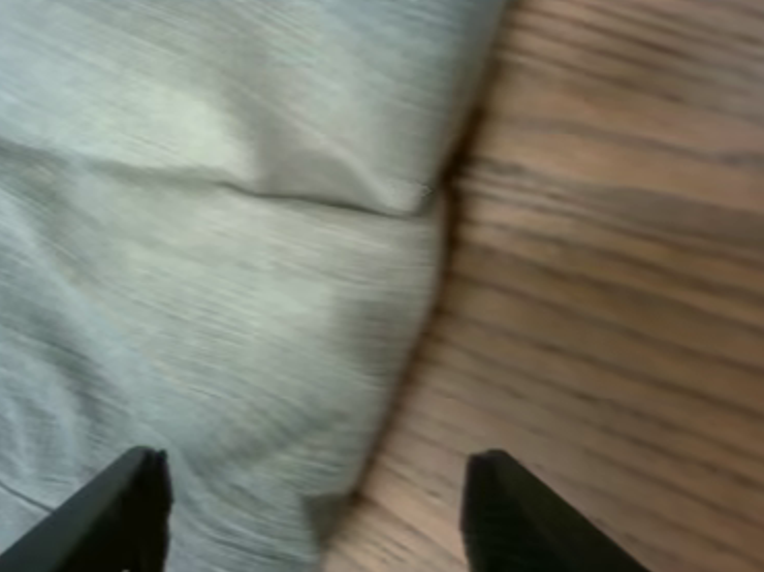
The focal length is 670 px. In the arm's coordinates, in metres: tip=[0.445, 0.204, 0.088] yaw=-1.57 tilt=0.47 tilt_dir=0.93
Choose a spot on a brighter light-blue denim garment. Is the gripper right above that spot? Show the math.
Brighter light-blue denim garment: at (129, 269)
Spot straight below the gripper: (448, 320)
Error right in the picture ≈ -0.088 m
Error up in the picture ≈ 0.011 m
Picture right, in the arm's axes = (cos(yaw), sin(yaw)) = (cos(-1.57), sin(-1.57)) = (0.001, -1.000)
Picture up, in the arm's axes = (-sin(yaw), cos(yaw)) = (1.000, 0.001)
Move = error right · picture right + error up · picture up = -0.088 · (0.001, -1.000) + 0.011 · (1.000, 0.001) = (0.011, 0.088) m
New position = tip + move = (0.445, 0.204) + (0.011, 0.088) = (0.456, 0.292) m
Distance to move = √(0.011² + 0.088²) = 0.089 m
Lined up (within 0.02 m)? 0.089 ≥ 0.02, so no
